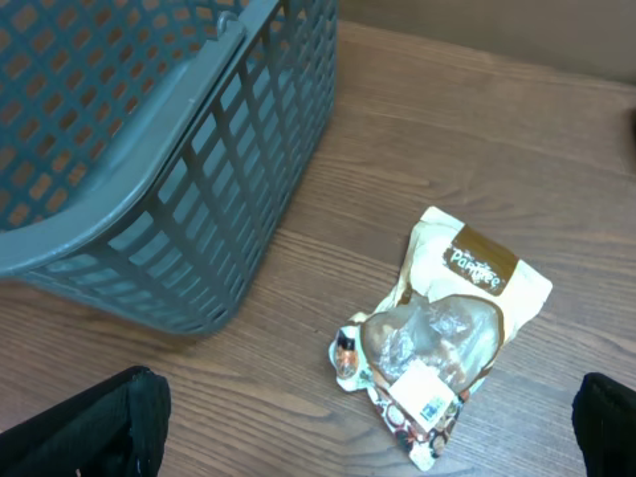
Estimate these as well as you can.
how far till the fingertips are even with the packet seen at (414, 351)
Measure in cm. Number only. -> 23.2
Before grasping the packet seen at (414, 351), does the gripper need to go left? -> No
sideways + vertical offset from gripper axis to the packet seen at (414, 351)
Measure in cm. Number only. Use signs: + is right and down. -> (4.2, 18.8)
